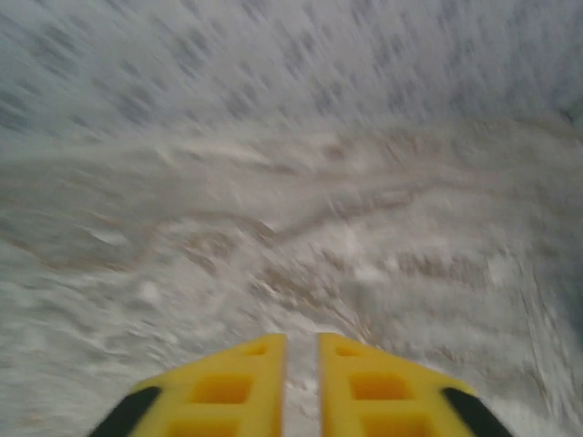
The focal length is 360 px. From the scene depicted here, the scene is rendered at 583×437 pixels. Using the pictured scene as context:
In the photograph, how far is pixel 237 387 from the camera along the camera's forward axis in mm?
72

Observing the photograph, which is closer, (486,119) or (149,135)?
(149,135)

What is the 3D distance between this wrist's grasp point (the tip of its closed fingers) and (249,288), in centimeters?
25.4

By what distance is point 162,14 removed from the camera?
30.9 cm

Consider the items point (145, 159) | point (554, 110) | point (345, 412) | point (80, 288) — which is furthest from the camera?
point (554, 110)

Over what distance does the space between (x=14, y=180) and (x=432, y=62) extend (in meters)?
0.497

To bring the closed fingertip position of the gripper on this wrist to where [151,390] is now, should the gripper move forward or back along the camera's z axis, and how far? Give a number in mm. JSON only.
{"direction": "back", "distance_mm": 30}

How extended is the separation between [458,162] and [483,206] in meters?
0.075

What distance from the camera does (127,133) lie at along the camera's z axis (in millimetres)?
401

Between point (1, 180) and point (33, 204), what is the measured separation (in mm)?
41

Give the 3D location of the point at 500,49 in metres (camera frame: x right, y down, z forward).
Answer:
(0.281, -0.233, 0.486)

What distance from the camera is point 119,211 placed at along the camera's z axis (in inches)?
13.75

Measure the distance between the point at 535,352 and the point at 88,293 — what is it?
1.465 feet

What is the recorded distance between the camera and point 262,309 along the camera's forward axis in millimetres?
333

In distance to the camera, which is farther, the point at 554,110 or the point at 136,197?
the point at 554,110

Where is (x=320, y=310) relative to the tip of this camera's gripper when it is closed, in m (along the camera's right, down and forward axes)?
(0.022, 0.054, 0.253)

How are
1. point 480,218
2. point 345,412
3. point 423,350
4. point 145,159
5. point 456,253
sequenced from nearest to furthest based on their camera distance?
point 345,412 → point 423,350 → point 145,159 → point 456,253 → point 480,218

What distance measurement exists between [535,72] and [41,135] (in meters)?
0.685

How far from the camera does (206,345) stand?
305mm

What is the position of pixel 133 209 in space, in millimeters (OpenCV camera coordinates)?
(-162, -9, 354)

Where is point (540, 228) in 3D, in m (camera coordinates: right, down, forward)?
(0.331, 0.013, 0.479)

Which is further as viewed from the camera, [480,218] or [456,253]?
[480,218]

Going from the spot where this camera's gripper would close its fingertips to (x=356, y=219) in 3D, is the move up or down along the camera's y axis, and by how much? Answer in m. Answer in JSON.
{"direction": "up", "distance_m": 0.034}

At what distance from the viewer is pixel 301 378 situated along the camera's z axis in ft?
1.017

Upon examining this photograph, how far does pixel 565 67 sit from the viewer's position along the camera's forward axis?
0.571 meters

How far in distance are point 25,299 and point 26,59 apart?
20.5 cm

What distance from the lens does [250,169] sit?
0.415 metres
